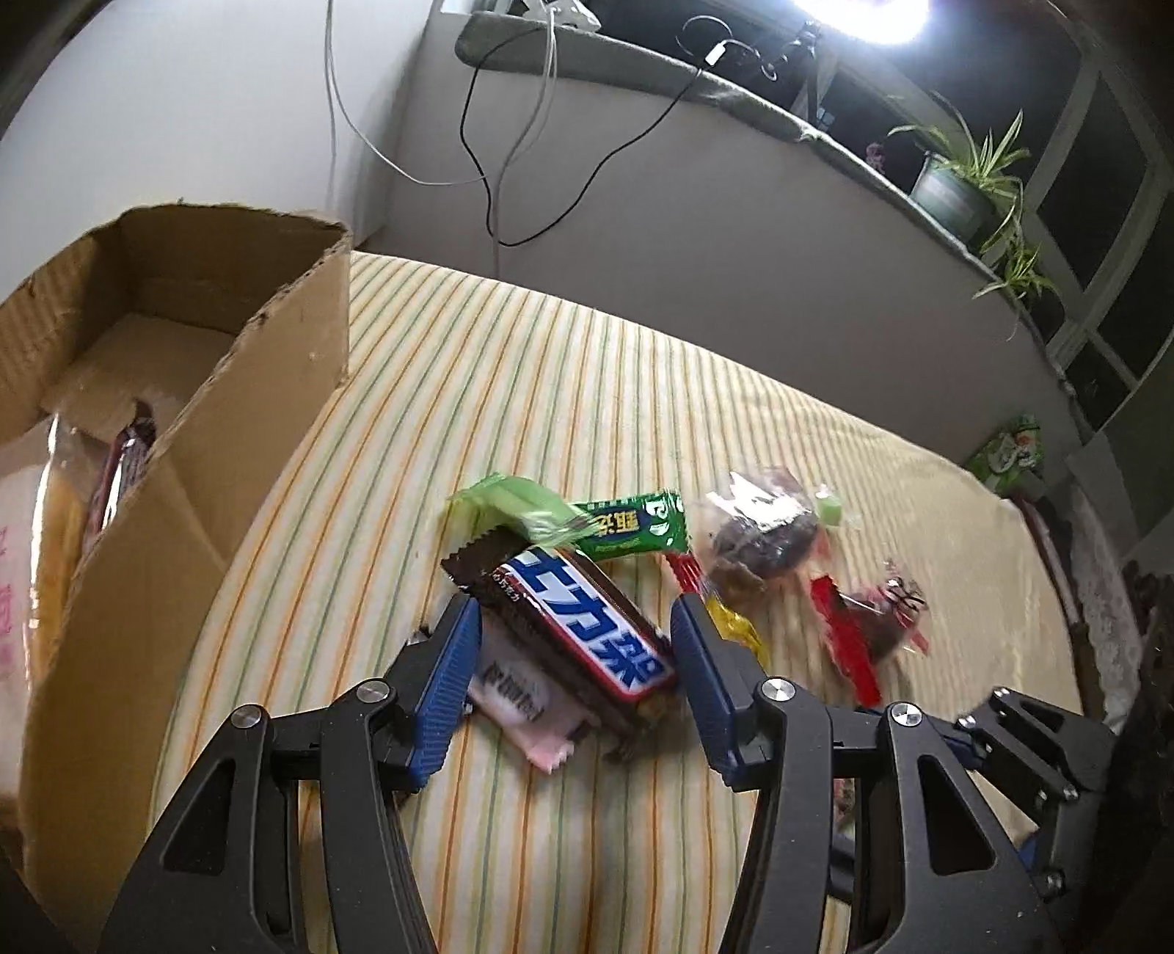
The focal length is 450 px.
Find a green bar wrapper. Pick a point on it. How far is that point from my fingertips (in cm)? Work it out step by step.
Where the fingertips would meet: at (576, 603), depth ≈ 13.1 cm
Green bar wrapper: at (634, 525), depth ≈ 14.4 cm
Forward = object depth − fingertip depth = 14.4 − 13.1 = 1.3 cm
Right of the fingertips ≈ 1.8 cm
Down from the fingertips ≈ -2.2 cm
Distance = √(forward² + right² + down²) = √(1.3² + 1.8² + (-2.2)²) = 3.1 cm
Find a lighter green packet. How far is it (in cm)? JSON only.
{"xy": [513, 500], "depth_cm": 13.8}
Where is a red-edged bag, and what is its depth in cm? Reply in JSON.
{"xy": [872, 624], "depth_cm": 13.6}
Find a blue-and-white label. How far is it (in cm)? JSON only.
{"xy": [579, 630], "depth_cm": 11.3}
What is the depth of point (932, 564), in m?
0.214
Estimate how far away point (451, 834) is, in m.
0.085
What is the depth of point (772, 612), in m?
0.160
